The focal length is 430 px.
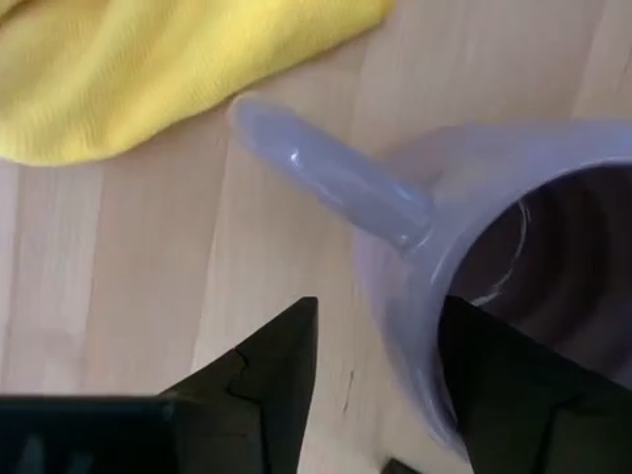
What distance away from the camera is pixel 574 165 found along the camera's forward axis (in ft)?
0.252

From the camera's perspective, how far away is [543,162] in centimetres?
7.8

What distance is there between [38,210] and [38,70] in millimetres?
71

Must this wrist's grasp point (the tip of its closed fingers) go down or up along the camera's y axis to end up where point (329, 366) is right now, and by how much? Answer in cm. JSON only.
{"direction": "down", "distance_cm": 4.1}

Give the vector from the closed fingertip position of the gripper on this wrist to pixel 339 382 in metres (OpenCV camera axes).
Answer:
(-0.006, 0.049, 0.093)

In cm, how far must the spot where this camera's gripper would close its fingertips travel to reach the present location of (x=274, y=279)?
9.0

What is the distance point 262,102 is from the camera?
0.174m

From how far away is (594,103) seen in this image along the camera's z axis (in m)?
0.177

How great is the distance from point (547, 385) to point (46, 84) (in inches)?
6.08

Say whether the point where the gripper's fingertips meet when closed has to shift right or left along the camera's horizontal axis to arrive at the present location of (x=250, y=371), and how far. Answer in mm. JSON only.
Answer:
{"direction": "left", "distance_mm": 27}

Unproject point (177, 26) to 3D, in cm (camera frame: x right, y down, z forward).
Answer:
(-4.8, -7.2, 15.0)

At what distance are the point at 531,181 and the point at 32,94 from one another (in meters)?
0.141

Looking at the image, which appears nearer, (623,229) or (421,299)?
(421,299)

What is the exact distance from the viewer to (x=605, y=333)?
0.123m

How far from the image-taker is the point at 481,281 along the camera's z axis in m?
0.180

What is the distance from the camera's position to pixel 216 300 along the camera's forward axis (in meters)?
0.193

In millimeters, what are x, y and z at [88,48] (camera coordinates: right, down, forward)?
(-73, -61, 141)

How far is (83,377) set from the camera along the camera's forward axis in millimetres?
199

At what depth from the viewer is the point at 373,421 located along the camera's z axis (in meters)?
0.206

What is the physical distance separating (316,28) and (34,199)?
0.134 metres

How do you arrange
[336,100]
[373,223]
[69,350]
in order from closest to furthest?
[373,223]
[336,100]
[69,350]

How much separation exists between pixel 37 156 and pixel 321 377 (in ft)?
0.475

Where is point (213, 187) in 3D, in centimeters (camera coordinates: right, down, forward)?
(-4.3, -2.1, 18.3)

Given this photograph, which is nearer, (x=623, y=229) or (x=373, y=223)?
(x=373, y=223)

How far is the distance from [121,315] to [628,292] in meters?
0.194

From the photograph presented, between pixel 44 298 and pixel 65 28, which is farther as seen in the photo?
pixel 44 298

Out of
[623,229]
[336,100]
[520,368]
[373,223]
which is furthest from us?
[336,100]
